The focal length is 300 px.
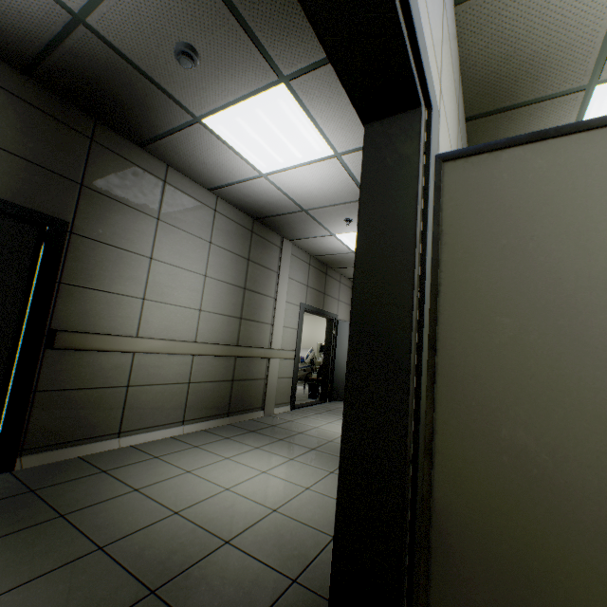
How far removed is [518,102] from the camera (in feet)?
7.79

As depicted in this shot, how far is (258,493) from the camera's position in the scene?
2.55m

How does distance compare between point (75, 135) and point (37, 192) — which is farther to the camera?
point (75, 135)

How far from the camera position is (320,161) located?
336 centimetres

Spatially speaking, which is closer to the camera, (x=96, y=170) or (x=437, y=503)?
(x=437, y=503)

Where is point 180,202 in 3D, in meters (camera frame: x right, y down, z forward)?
(-1.58, -1.30, 3.90)

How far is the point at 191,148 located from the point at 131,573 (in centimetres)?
360

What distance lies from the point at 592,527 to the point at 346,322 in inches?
285

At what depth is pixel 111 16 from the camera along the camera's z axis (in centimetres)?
202

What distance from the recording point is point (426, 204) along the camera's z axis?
0.99 metres

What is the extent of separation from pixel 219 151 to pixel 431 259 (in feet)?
10.1

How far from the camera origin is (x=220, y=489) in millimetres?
2551

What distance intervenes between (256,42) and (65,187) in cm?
216

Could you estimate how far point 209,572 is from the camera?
163cm

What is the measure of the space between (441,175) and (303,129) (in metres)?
2.23

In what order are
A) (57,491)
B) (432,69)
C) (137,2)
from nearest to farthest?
(432,69), (137,2), (57,491)

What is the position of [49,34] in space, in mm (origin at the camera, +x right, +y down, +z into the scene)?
(-1834, -1943, 2193)

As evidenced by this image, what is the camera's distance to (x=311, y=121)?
2.80m

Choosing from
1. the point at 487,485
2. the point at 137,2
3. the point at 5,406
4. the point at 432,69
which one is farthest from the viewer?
the point at 5,406

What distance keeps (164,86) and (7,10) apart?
987 millimetres

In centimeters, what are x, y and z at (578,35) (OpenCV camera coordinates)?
(168, -164, 186)

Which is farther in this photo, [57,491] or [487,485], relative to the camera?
[57,491]

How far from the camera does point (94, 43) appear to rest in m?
2.22
